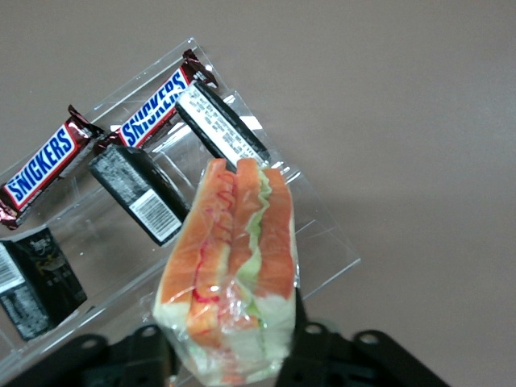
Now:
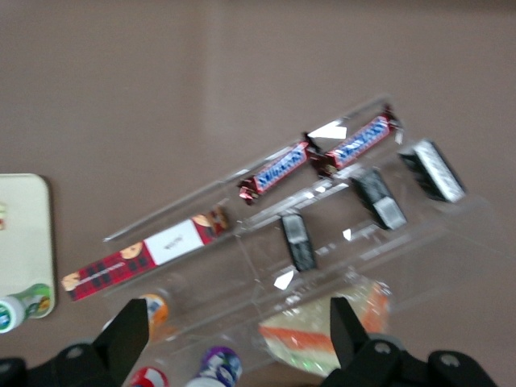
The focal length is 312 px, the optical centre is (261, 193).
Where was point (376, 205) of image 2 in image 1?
[133, 207]
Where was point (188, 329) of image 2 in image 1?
out of view
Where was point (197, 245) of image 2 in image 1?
out of view
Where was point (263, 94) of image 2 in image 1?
[24, 61]
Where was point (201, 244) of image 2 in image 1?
out of view
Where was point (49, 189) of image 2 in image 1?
out of view
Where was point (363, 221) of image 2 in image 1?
hidden
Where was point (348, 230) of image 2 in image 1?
hidden
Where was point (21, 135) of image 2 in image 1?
out of view
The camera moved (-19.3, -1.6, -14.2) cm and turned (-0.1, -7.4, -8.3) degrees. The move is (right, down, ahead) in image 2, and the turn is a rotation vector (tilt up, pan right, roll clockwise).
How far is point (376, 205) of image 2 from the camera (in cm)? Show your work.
Same point in image 1: (133, 207)
Lens distortion: small
Without the rotation = (133, 207) rotated by (0.1, 7.4, 8.3) degrees = (177, 191)
Disparity in x = 177 − 376 = -199 px
Pixels from centre = 177 − 261 = -84 px
Depth = (focal length × move right − pixels from centre × move ahead) ÷ disparity = (312 × (-19.3) − (-84) × (-14.2)) ÷ (-199) = (-6021.6 − 1192.8) ÷ (-199) = -7214.4 ÷ (-199) = 36.3 cm
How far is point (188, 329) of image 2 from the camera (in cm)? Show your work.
Same point in image 1: out of view, so can't triangulate
Estimated depth ≈ 47.4 cm
